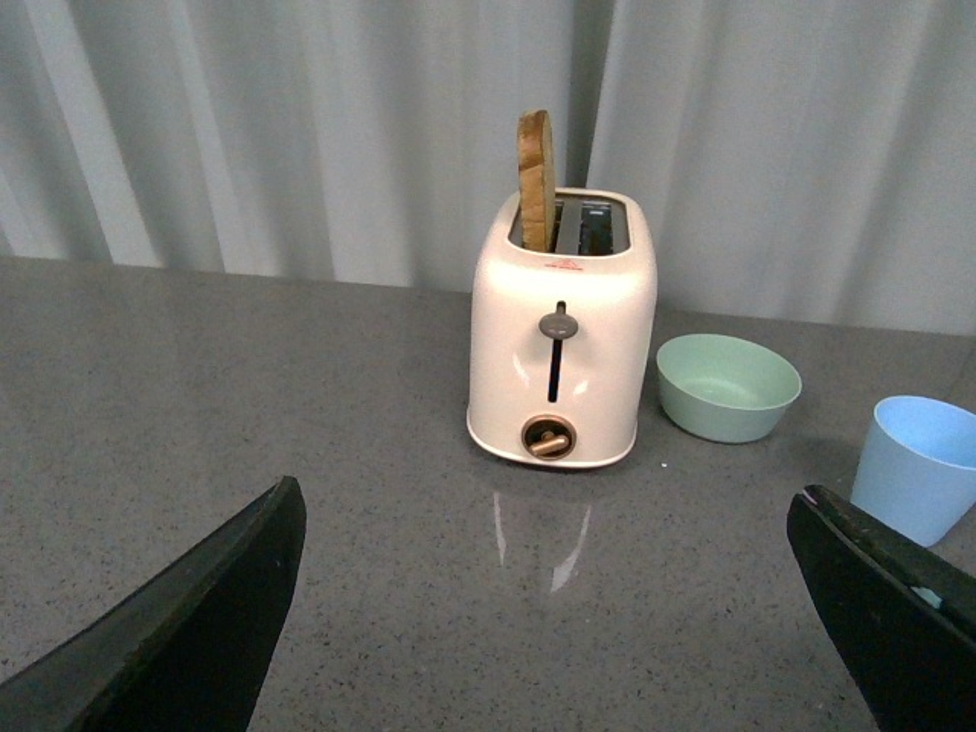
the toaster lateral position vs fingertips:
Right 0.04m
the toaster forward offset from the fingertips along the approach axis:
0.26m
